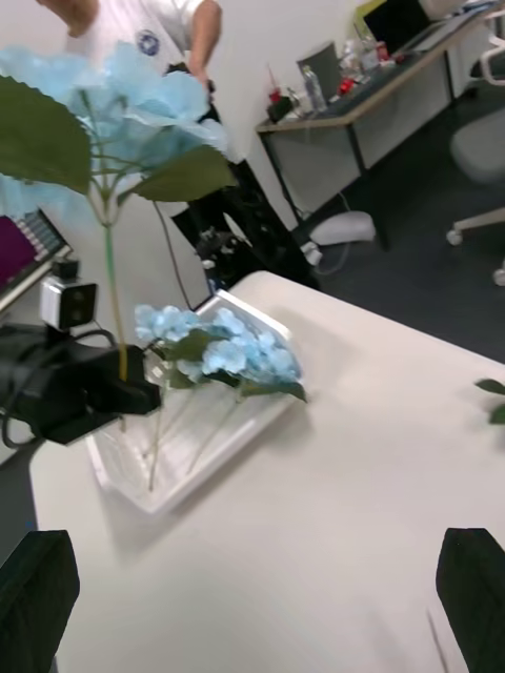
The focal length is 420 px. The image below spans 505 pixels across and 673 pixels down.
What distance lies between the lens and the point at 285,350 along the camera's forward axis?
2.129ft

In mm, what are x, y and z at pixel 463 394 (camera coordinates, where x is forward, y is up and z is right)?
(569, -79, 299)

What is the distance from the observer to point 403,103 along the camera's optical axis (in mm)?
2817

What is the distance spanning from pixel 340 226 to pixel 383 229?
28.3 centimetres

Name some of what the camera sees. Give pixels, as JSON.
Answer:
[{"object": "held bloom", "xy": [117, 90]}]

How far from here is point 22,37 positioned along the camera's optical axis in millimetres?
1714

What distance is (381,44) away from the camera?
204.1 centimetres

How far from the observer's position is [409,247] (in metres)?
2.101

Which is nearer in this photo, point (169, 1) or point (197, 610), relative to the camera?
point (197, 610)

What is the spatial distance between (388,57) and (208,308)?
2.015 m

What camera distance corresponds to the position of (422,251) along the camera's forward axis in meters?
2.023

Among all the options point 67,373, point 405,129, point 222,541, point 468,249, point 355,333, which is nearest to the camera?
point 67,373

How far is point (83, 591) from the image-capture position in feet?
2.042

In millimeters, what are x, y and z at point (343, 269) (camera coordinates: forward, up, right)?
(2240, 370, 522)

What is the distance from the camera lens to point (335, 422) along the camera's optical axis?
2.084 feet

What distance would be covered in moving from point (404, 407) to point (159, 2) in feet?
4.245

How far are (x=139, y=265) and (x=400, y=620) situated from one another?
218.3cm

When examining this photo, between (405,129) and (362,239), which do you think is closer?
(362,239)
